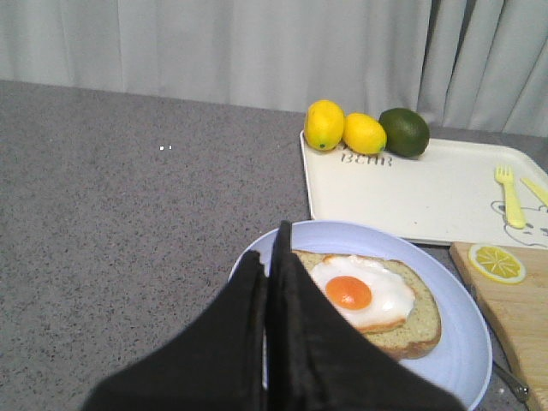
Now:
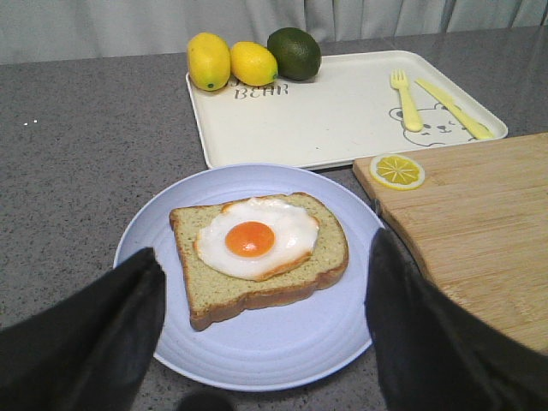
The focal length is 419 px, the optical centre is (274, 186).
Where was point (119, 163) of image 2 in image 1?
[234, 198]
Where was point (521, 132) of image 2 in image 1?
out of view
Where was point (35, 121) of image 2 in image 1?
[170, 147]
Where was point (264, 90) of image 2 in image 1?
[368, 158]
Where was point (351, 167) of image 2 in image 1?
[448, 248]
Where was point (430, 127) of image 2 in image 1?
[532, 227]
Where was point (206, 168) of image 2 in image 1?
[310, 218]
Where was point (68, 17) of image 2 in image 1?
[212, 67]
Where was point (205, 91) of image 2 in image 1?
[316, 149]
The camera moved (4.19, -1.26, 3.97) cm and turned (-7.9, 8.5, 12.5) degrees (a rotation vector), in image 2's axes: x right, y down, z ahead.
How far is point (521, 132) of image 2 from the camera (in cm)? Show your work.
Same point in image 1: out of view, so can't triangulate
Estimated depth ≈ 54.1 cm
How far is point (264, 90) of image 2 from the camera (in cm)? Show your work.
Same point in image 1: (368, 158)
Lens distortion: small
Corrected for the turn = (368, 158) rotated by (7.9, -8.5, -12.5) degrees = (292, 87)
Disparity in x = 292 - 264 = 28 px
Pixels from centre = 292 - 274 = 18 px
Depth = (focal length · move right - pixels from centre · move ahead) / disparity = (419 · 4.19 - 18 · 3.97) / 28 = (1755.61 - 71.46) / 28 = 1684.15 / 28 = 60.1 cm
